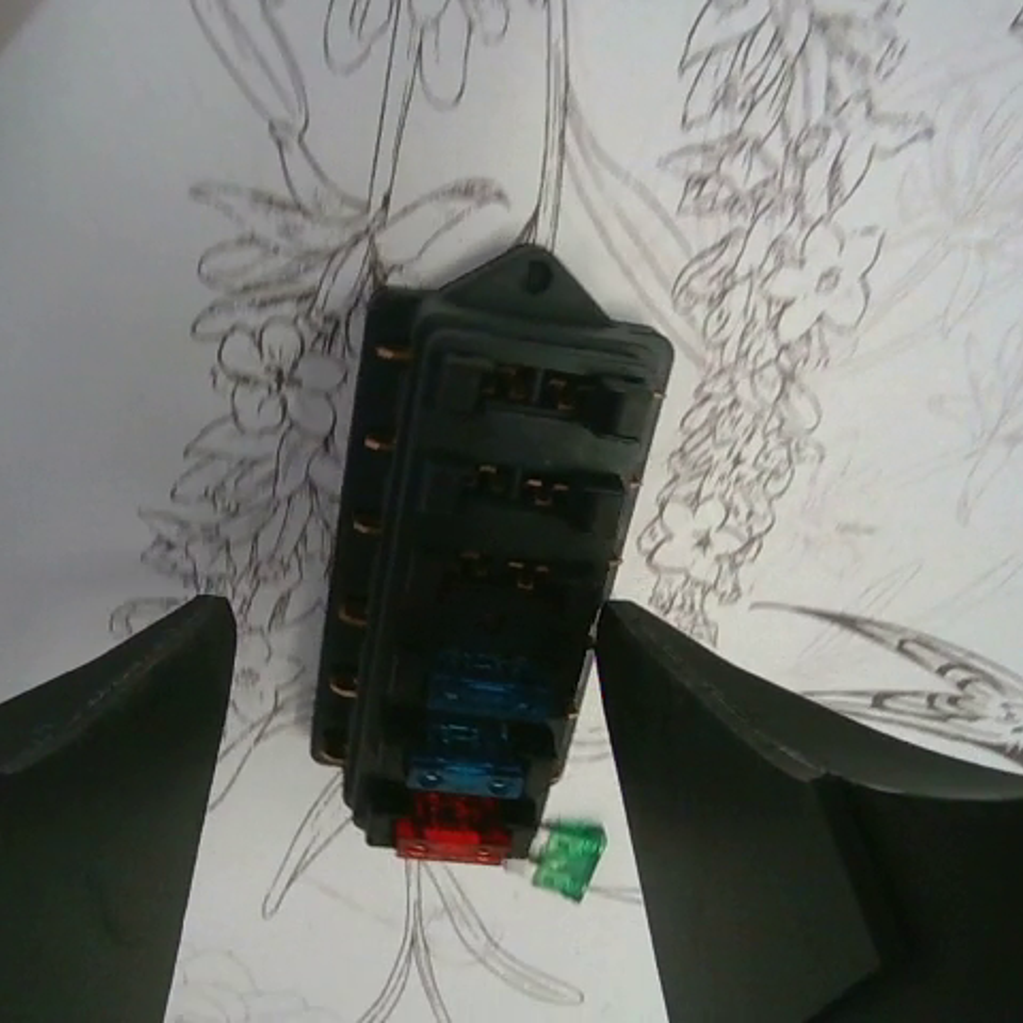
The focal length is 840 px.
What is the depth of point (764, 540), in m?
0.16
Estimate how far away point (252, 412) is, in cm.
14.8
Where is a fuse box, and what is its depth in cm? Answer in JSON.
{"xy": [504, 414], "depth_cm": 12.9}
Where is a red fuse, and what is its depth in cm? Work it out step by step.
Pixel: (452, 830)
Opposite edges: (398, 823), (508, 832)
Size in pixels = sqrt((508 - 398)^2 + (832 - 823)^2) = 110 px
True size: about 2.0 cm
Distance from the camera = focal length * true size / size in pixels = 840 * 2.0 / 110 = 15.3 cm
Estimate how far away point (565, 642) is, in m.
0.14
